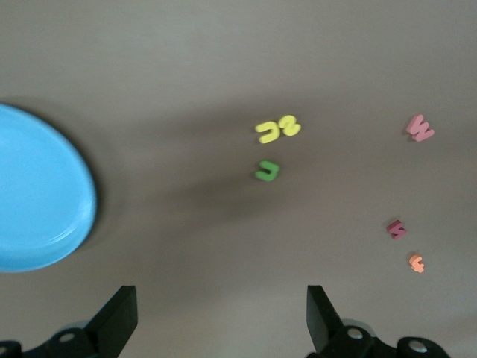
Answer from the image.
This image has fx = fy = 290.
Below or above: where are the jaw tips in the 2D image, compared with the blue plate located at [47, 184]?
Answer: below
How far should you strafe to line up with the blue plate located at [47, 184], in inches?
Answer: left: 8.4 in
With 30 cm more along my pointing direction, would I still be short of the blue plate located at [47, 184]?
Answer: no
